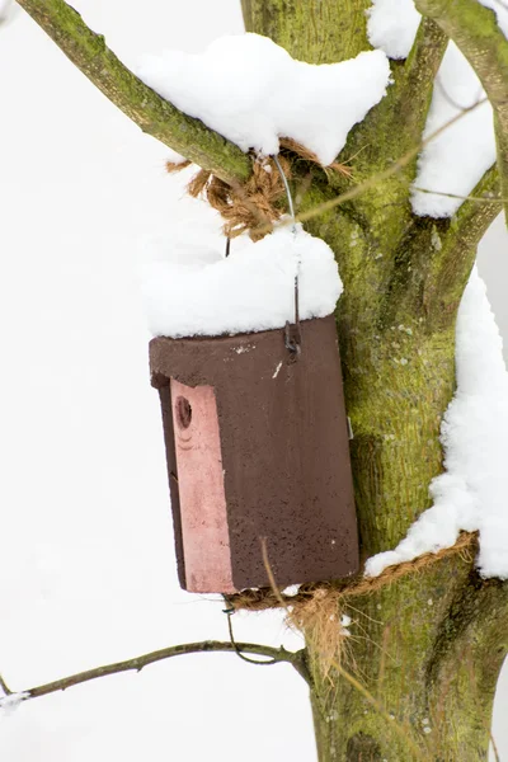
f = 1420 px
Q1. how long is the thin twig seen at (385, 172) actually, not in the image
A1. 0.21 metres

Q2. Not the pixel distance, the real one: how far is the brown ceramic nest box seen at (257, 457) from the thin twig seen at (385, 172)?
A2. 0.36 metres

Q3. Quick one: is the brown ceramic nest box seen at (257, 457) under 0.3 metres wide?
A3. Yes

